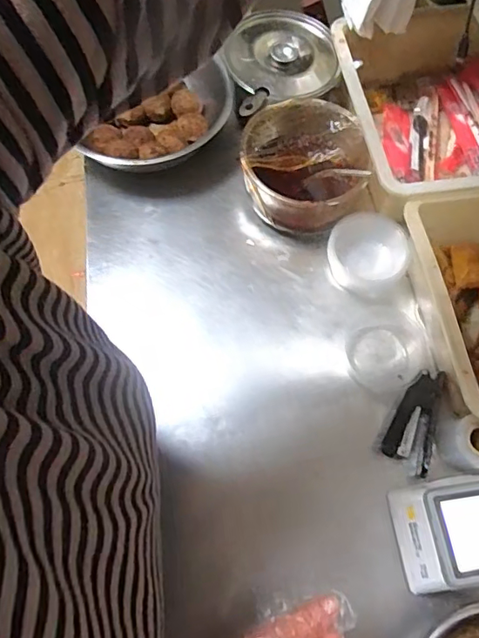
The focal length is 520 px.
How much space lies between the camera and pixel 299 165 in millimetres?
721

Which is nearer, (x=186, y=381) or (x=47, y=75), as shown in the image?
(x=47, y=75)

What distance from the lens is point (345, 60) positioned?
70.5cm

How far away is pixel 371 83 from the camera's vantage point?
820mm

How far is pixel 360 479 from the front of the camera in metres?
0.646

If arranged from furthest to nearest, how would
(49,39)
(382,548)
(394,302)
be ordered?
(394,302), (382,548), (49,39)

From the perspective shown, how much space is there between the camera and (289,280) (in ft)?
2.352

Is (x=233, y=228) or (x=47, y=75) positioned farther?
(x=233, y=228)

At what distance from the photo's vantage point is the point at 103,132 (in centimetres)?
73.2

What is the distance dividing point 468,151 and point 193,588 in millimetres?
700

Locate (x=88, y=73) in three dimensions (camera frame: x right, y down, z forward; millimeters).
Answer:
(-55, -90, 182)

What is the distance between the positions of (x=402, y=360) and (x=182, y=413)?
27.9 centimetres

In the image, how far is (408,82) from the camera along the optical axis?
813mm

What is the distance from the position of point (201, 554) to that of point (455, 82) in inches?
30.69

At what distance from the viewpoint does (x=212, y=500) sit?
0.666 meters

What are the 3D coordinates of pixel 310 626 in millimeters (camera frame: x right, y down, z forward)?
(54, 225, 422)

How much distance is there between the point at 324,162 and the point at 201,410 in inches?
14.83

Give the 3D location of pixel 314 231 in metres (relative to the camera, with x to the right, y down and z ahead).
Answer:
(0.106, -0.124, 0.717)

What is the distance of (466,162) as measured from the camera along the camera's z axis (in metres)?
0.767

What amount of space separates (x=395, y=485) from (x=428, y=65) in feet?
2.064

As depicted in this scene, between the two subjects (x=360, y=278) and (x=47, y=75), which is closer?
(x=47, y=75)

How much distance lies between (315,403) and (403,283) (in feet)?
0.658

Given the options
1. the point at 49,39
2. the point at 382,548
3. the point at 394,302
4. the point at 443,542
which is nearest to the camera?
the point at 49,39
